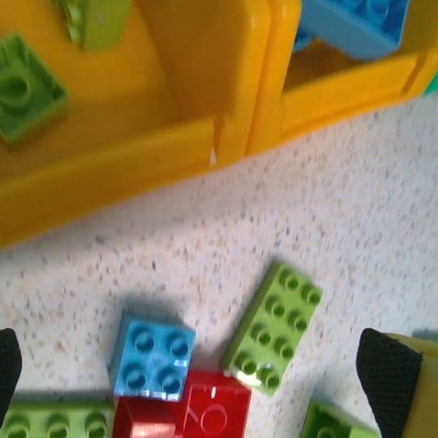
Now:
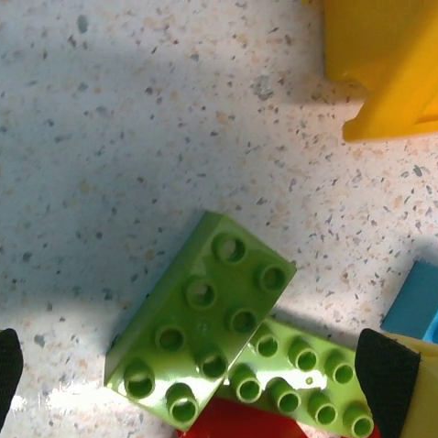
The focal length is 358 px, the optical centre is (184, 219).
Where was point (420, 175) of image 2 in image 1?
[103, 242]
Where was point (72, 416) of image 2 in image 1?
out of view
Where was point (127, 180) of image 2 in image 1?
out of view
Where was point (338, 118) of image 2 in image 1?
hidden
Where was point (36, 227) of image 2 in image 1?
out of view
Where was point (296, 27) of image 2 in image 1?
out of view
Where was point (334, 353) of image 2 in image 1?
[51, 417]
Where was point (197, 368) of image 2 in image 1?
out of view
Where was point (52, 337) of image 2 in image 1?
out of view
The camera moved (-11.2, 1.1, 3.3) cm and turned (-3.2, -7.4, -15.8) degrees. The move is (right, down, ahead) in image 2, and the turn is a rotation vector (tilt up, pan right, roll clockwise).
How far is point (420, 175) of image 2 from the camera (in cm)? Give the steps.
Same point in image 1: (103, 242)
Lens distortion: small
With the camera's turn undone = (103, 242) rotated by (3.2, 7.4, 15.8) degrees = (150, 206)
Disparity in x = 150 − 420 = -270 px
Pixels from centre = 150 − 184 = -34 px
Depth = (focal length × move right − pixels from centre × move ahead) / disparity = (358 × (-11.2) − (-34) × 3.3) / (-270) = (-4009.6 − (-112.2)) / (-270) = -3897.4 / (-270) = 14.4 cm
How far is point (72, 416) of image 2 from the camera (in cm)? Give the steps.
Same point in image 1: out of view, so can't triangulate
Depth by eye ≈ 12.4 cm
